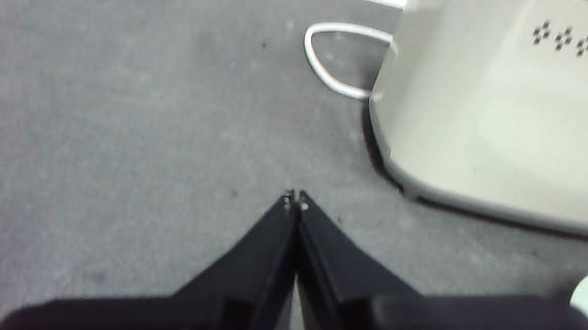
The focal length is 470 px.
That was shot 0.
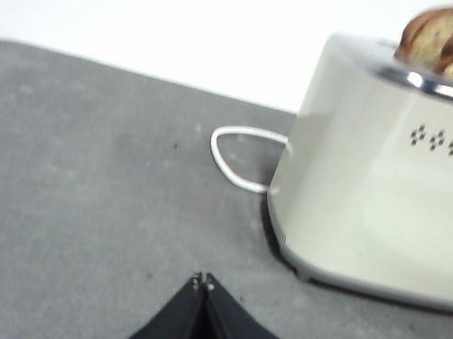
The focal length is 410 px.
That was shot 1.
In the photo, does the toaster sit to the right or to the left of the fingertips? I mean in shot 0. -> right
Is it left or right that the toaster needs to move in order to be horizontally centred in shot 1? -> left
